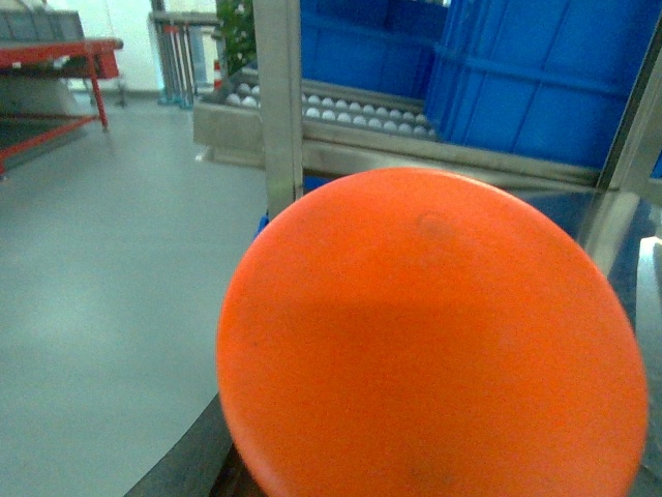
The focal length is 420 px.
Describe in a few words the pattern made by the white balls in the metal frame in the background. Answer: evenly spaced rows of dots
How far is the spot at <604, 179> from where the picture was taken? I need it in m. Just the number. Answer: 0.775
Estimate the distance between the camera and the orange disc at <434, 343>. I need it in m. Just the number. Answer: 0.066
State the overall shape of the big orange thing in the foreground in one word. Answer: round
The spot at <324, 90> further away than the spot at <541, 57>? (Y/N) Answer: Y
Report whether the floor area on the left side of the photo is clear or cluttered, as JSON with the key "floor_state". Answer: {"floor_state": "clear"}
